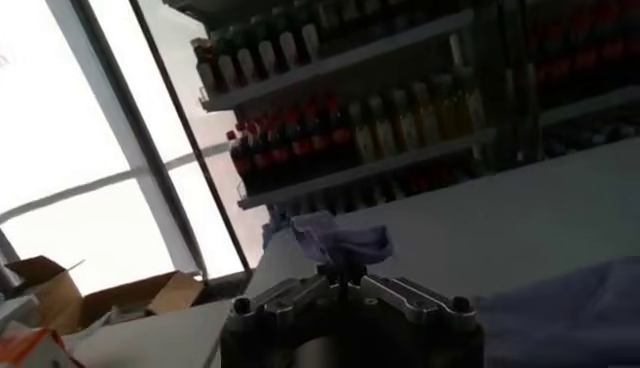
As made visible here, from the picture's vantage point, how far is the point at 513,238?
395mm

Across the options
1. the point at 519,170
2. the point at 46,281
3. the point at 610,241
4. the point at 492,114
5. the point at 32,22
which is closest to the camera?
the point at 610,241

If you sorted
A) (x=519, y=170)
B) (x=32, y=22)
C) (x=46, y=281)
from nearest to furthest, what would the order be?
(x=519, y=170), (x=32, y=22), (x=46, y=281)

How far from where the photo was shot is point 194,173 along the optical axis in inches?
73.04

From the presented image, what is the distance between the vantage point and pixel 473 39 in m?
1.252

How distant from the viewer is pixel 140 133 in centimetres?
175.8

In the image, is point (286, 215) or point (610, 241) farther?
point (286, 215)

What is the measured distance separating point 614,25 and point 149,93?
6.306ft

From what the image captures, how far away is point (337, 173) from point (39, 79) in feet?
5.806

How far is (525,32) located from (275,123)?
77.5 cm

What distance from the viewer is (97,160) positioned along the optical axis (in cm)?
188.4

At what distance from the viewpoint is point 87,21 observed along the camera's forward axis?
1586mm

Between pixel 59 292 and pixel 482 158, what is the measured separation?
7.741ft

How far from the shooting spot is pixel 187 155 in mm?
1820

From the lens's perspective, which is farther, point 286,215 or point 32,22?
point 32,22

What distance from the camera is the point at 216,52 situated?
1.066m

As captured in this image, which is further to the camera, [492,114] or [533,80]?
[492,114]

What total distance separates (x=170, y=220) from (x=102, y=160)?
1.674ft

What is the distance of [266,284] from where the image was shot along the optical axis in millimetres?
468

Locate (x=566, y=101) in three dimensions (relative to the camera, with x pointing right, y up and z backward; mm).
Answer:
(760, 266, -1013)

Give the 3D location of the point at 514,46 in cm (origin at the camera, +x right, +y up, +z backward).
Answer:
(51.0, 37.3, -86.5)

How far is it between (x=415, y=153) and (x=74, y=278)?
236.7 cm

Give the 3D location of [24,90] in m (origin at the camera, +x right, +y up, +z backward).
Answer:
(-1.624, 0.524, -1.770)
